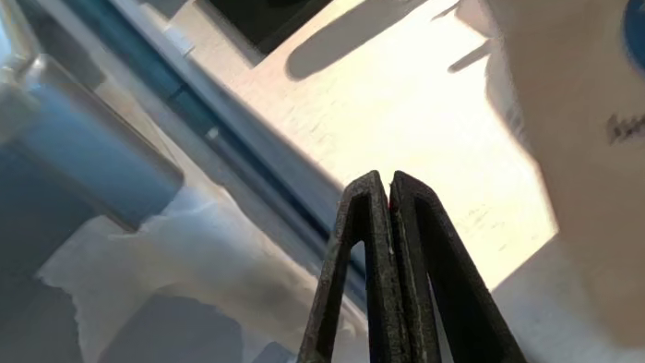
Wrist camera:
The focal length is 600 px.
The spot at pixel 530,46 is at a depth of 22.6 cm.
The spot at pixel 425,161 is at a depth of 43.0 cm.
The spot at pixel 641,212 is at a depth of 24.1 cm.
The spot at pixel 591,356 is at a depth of 31.0 cm.
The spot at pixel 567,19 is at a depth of 21.6 cm.
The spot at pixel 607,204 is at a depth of 24.5 cm.
